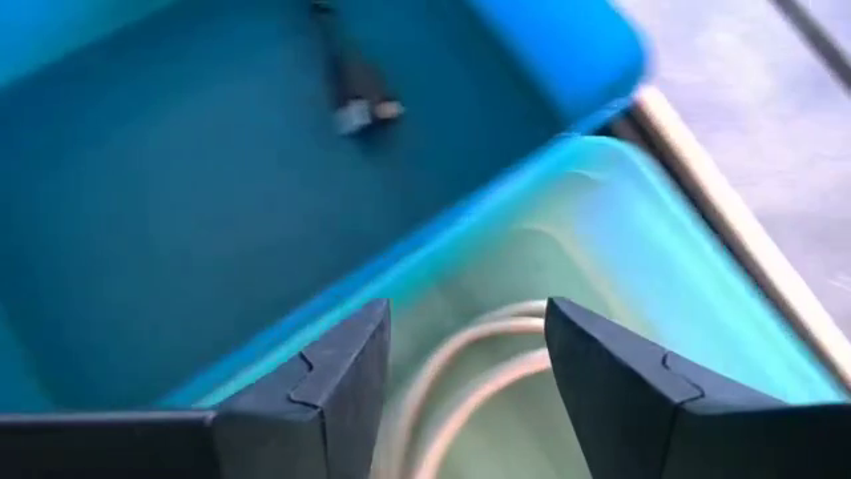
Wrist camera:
Measure the sideways offset of the blue bin at x=160, y=200 from the jaws. (in m)
Answer:
Left 0.131 m.
What's the fingertip-to-target distance if the target is the teal bin at x=652, y=265, in m?
Answer:
0.076 m.
How far in front of the end effector tip, along its axis, is the blue bin at x=160, y=200, in m?
Answer:
0.085 m.
How much do I need to move up or down, in my own frame, to center the gripper on the blue bin at x=160, y=200, in m?
Answer:
Up 0.006 m.
